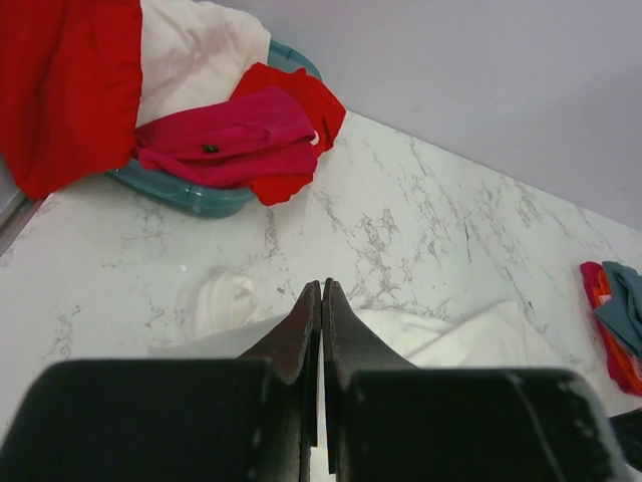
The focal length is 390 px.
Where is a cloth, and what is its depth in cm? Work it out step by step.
Location: (257, 135)
Opposite edges: (138, 157), (310, 126)
Apparent span = √((310 − 138)² + (157 − 126)²) = 175 px
True span ≈ 19.5 cm
Distance = focal length × true span / apparent span = 390 × 19.5 / 175 = 43.5 cm
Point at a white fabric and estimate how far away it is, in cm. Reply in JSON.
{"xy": [199, 47], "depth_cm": 55.5}
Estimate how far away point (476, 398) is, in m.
0.032
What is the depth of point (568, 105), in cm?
69.6
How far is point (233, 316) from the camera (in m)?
0.449
